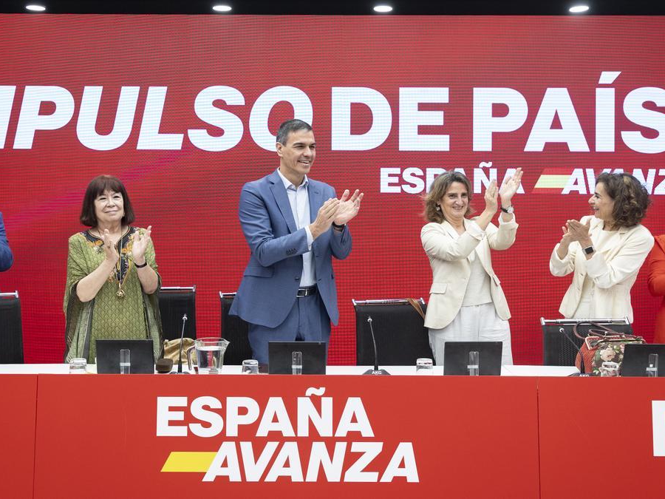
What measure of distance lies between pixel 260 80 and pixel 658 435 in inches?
137

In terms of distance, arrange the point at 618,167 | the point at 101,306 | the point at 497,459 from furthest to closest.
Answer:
the point at 618,167 → the point at 101,306 → the point at 497,459

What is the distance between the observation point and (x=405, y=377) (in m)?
2.20

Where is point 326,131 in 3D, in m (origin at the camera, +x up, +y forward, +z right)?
(0.73, 5.00, -0.03)

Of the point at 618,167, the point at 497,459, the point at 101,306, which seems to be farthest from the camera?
the point at 618,167

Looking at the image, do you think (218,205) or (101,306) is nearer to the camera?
(101,306)

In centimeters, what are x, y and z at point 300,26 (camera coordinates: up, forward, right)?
(138, 500, -20)

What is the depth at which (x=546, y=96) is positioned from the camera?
4.99 meters

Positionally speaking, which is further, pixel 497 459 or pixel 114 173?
pixel 114 173

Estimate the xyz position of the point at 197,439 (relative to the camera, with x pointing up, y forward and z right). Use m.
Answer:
(-0.52, 2.19, -0.37)

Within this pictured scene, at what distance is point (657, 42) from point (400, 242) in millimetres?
2004

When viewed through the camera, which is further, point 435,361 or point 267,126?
point 267,126

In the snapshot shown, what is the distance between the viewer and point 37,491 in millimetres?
2158

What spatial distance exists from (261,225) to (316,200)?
0.89ft

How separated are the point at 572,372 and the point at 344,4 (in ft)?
10.3

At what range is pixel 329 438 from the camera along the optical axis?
2195 mm

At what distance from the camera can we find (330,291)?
338 centimetres

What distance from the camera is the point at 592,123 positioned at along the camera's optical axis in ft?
16.3

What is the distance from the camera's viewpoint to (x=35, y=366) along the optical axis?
9.75 feet

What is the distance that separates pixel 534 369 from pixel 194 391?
1.39m

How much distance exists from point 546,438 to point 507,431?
105 millimetres

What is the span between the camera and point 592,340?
270cm

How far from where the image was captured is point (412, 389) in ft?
7.24
